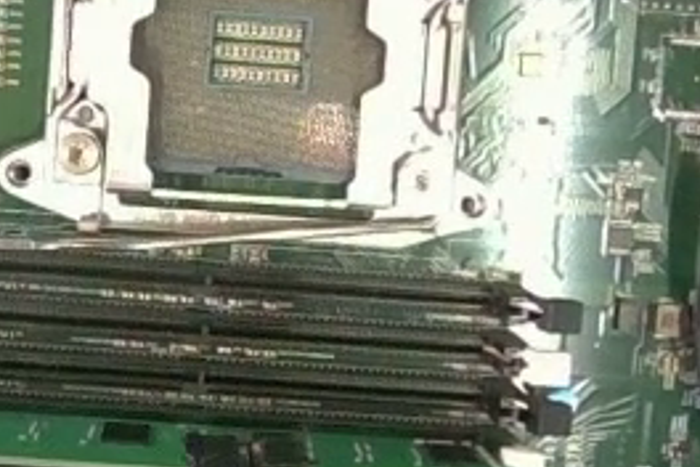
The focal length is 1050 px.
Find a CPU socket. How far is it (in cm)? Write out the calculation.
Location: (255, 57)
Endpoints: (54, 30), (461, 62)
Size in the image = √((461 - 54)² + (62 - 30)²) = 408 px
Physical size ≈ 8.3 cm
Distance = focal length × physical size / size in the image = 1050 × 8.3 / 408 = 21.4 cm
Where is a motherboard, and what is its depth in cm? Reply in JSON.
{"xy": [157, 22], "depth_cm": 21.2}
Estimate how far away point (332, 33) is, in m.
0.213
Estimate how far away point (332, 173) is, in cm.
21.4
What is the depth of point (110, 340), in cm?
21.7
